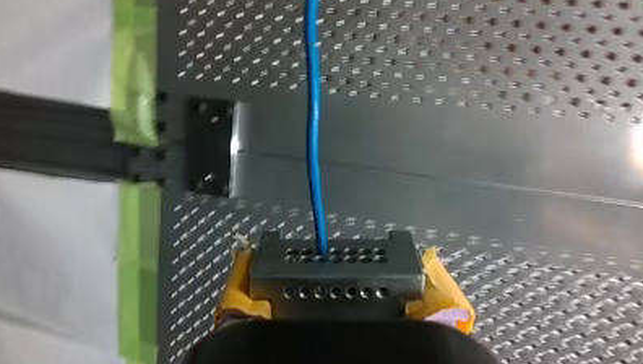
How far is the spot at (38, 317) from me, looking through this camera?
approximately 24.3 inches
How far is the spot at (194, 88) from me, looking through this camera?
approximately 19.8 inches
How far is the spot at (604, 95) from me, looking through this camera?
approximately 16.2 inches
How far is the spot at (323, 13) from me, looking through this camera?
approximately 18.0 inches
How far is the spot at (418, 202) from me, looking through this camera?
approximately 18.4 inches
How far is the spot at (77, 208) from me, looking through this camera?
approximately 22.3 inches
